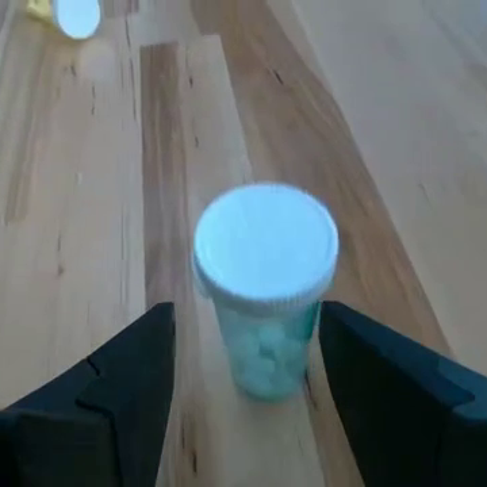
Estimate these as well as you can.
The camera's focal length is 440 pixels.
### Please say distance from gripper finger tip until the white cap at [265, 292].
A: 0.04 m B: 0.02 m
A

